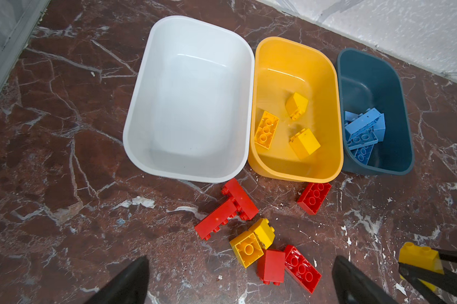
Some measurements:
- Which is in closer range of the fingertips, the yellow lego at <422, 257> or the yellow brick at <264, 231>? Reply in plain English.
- The yellow brick — that one's closer.
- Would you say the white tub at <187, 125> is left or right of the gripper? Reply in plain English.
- Left, I think.
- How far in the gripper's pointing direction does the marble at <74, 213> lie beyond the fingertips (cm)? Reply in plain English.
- Roughly 13.7 centimetres ahead of the tips.
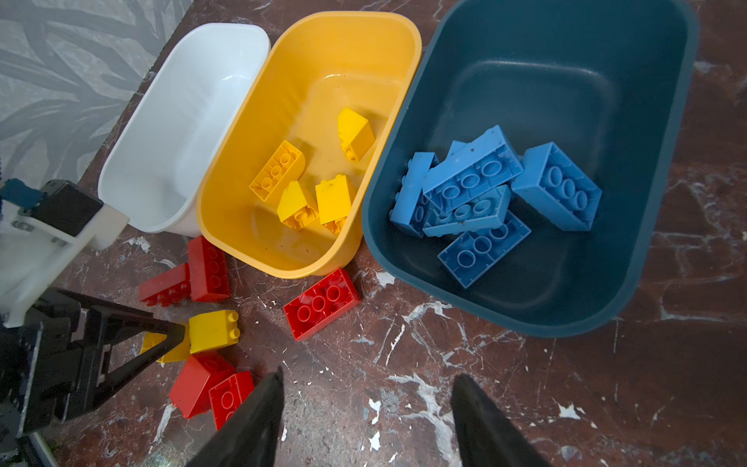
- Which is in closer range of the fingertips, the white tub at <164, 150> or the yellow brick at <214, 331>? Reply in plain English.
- The yellow brick — that one's closer.
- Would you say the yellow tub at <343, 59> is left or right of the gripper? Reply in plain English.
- Left, I think.
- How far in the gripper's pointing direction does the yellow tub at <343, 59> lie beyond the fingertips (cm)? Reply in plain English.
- Roughly 29.6 centimetres ahead of the tips.
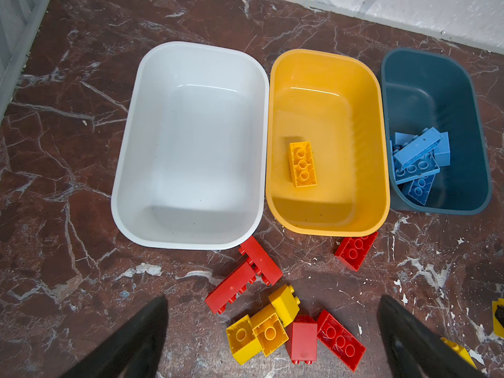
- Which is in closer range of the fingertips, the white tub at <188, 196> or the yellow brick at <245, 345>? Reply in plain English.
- The yellow brick — that one's closer.
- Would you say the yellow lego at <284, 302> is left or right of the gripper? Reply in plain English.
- Right, I think.
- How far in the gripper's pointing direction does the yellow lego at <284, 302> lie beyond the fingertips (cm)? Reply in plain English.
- Roughly 11.5 centimetres ahead of the tips.
